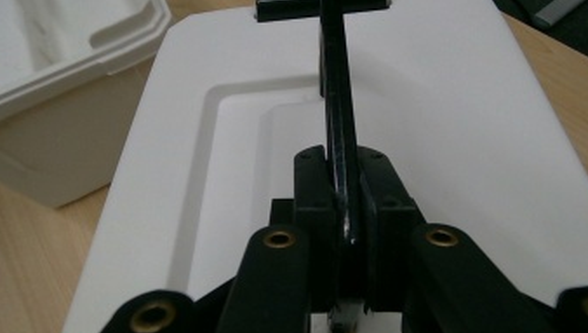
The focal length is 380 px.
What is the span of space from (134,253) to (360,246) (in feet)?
0.257

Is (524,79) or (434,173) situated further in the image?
(524,79)

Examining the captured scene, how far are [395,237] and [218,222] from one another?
79mm

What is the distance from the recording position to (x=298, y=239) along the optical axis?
2.74 inches

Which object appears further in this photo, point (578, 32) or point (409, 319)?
point (578, 32)

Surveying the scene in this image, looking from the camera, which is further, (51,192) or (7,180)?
(51,192)

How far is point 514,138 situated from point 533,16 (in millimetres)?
1430

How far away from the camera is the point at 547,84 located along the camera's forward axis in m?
0.343

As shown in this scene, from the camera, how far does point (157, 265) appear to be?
0.118 metres

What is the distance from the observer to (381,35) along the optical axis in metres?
0.174

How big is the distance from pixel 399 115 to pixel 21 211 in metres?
0.344

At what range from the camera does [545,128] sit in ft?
0.427

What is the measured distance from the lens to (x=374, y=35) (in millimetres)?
175

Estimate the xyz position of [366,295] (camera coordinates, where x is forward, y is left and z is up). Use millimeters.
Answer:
(82, -16, -28)

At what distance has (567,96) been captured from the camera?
1.097 ft

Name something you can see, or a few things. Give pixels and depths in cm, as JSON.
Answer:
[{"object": "white lid", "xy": [461, 115], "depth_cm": 14.2}]

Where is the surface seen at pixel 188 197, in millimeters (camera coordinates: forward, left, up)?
(140, 38, -11)

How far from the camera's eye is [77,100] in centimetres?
25.3
